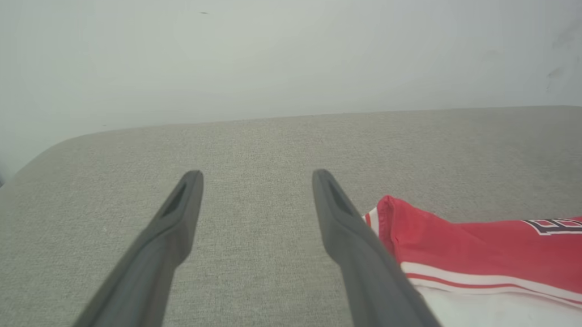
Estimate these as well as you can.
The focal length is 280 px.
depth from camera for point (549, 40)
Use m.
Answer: About 0.671 m
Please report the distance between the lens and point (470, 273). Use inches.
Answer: About 8.7 in
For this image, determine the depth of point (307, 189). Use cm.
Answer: About 31.2 cm
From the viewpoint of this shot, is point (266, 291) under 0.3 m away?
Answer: Yep
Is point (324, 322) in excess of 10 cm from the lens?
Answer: Yep
